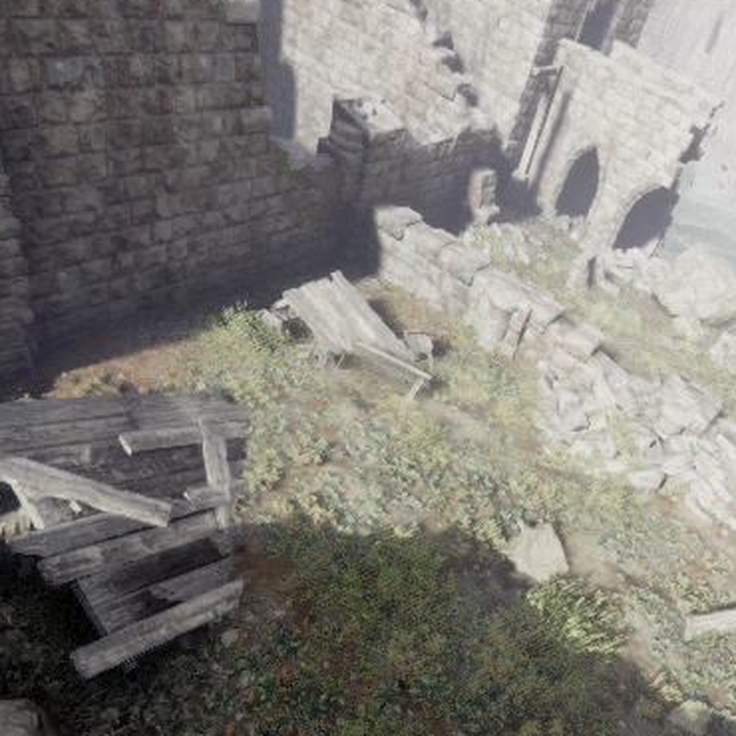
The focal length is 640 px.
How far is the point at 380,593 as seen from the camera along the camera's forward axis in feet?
29.7

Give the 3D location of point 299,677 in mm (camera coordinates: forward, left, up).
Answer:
(7966, 885, -4038)

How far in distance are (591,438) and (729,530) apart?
3.20m

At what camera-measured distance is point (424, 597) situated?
9.18 m

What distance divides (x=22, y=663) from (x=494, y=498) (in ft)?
24.1

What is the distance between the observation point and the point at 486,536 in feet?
34.0

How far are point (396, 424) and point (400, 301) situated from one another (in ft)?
17.3

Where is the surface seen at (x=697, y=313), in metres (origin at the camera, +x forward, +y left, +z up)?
(18.23, -9.83, 1.60)

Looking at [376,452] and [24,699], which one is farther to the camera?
[376,452]

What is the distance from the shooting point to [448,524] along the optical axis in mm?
10558

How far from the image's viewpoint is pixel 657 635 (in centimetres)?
905

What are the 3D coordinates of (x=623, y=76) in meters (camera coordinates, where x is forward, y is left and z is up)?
(21.24, -8.38, 9.26)

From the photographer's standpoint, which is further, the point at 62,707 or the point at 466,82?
the point at 466,82

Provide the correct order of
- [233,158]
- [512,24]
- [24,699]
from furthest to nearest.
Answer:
1. [512,24]
2. [233,158]
3. [24,699]

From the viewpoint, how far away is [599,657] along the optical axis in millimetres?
8601

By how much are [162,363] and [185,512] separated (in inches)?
174

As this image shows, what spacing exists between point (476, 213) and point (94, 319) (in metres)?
12.1

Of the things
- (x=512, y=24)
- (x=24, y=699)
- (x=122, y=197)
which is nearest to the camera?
(x=24, y=699)

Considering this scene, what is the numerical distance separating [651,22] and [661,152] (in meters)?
49.8

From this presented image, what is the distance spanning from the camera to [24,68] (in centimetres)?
1058

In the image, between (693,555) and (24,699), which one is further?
(693,555)

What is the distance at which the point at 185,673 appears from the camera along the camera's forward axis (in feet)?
26.1

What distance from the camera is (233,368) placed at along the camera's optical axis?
44.0 ft
